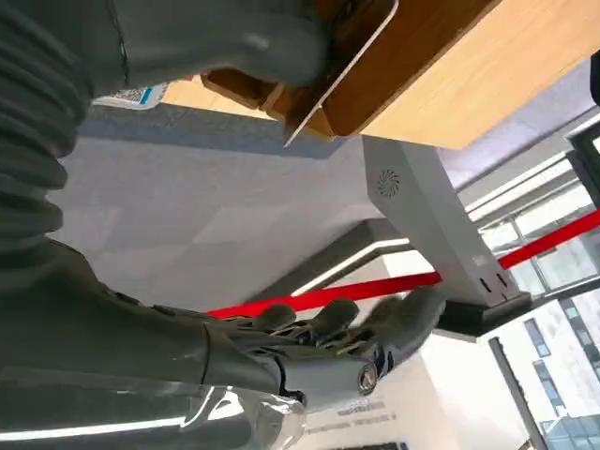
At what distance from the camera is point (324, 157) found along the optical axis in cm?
221.0

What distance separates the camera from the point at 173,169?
6.162 feet

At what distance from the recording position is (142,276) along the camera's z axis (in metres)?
3.05

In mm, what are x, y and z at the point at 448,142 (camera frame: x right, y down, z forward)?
(208, -116, 551)

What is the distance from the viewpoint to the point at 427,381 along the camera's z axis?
2930 millimetres

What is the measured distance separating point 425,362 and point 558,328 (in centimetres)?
153.7

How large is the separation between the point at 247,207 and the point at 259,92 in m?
2.38

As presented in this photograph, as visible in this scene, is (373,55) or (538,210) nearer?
(373,55)

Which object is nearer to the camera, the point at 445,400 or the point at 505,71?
the point at 505,71

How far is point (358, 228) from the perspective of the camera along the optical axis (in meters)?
3.53

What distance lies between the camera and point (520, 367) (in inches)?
139.39

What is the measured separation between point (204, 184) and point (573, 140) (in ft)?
8.81

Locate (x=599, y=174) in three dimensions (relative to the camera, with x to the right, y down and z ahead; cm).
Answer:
(220.5, -37.2, 278.7)

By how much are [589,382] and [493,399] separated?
990 millimetres

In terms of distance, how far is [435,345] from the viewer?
3098 mm

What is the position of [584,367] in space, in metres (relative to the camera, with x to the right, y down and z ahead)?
(2.519, 1.269, 3.348)

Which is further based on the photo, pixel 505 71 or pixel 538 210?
pixel 538 210

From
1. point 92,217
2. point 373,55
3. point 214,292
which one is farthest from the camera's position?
point 214,292

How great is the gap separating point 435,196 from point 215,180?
121.3 centimetres

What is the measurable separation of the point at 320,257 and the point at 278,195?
5.051 feet

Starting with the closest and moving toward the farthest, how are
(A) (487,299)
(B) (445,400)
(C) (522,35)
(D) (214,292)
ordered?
(C) (522,35)
(A) (487,299)
(B) (445,400)
(D) (214,292)

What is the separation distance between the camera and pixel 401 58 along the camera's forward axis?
0.14 meters

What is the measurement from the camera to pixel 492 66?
40.6cm
